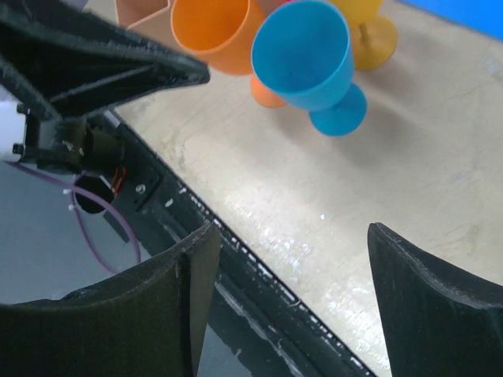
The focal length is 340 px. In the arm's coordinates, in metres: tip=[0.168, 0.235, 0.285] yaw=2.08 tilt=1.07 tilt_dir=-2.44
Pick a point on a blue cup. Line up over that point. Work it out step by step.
Blue cup: pixel (301, 50)
Going straight down, the gripper lands at: (372, 236)
Error right in the image ≈ -0.048 m
Error up in the image ≈ 0.180 m
Image right, in the arm's axes = (cos(yaw), sin(yaw)) = (cos(2.08), sin(2.08)) = (-0.487, 0.873)
Image up, in the arm's axes = (-sin(yaw), cos(yaw)) = (-0.873, -0.487)
Move = error right × image right + error up × image up = -0.048 × (-0.487, 0.873) + 0.180 × (-0.873, -0.487) = (-0.134, -0.130) m
New position = tip + move = (0.168, 0.235) + (-0.134, -0.130) = (0.034, 0.105) m
Length of the move = √((-0.134)² + (-0.130)²) = 0.187 m
Lined up already (within 0.02 m)? 0.187 ≥ 0.02, so no
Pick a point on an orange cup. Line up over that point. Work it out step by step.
Orange cup: pixel (215, 25)
Going straight down, the gripper lands at: (372, 236)
Error right in the image ≈ -0.145 m
Error up in the image ≈ 0.226 m
Image right, in the arm's axes = (cos(yaw), sin(yaw)) = (cos(2.08), sin(2.08)) = (-0.487, 0.873)
Image up, in the arm's axes = (-sin(yaw), cos(yaw)) = (-0.873, -0.487)
Move = error right × image right + error up × image up = -0.145 × (-0.487, 0.873) + 0.226 × (-0.873, -0.487) = (-0.127, -0.237) m
New position = tip + move = (0.168, 0.235) + (-0.127, -0.237) = (0.041, -0.002) m
Length of the move = √((-0.127)² + (-0.237)²) = 0.269 m
Lined up already (within 0.02 m)? 0.269 ≥ 0.02, so no
